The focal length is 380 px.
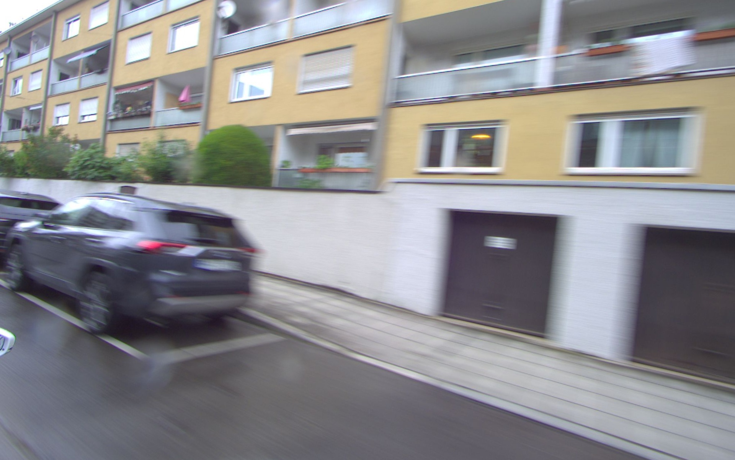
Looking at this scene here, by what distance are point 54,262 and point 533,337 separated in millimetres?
7377

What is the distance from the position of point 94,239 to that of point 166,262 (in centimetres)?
138

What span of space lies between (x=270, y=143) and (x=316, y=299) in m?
10.6

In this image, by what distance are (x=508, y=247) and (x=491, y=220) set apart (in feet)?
1.94

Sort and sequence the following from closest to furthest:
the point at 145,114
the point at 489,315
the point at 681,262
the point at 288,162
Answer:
the point at 681,262, the point at 489,315, the point at 288,162, the point at 145,114

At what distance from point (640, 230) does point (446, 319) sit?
3.54m

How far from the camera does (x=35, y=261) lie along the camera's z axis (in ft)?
17.5

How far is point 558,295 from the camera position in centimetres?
644

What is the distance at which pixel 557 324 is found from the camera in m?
6.26

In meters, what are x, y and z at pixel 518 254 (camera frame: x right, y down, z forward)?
(2.71, 0.25, 6.86)

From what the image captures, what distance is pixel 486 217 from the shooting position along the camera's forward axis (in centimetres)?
722

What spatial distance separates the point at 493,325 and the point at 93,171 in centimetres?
1583

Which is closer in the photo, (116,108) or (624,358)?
(624,358)

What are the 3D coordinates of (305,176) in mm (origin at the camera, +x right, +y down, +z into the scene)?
(-2314, -2223, 13734)

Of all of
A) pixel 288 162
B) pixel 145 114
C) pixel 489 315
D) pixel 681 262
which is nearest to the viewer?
pixel 681 262

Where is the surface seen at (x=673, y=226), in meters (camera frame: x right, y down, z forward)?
(4.47, -0.20, 5.55)

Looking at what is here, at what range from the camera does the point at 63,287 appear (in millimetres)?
4815

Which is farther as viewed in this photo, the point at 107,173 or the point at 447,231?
the point at 107,173

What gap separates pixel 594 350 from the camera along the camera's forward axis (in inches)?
235

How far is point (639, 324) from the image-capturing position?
5.87m

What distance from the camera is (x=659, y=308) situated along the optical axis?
576cm

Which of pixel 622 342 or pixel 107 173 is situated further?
pixel 107 173

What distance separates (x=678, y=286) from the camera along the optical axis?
5690 mm
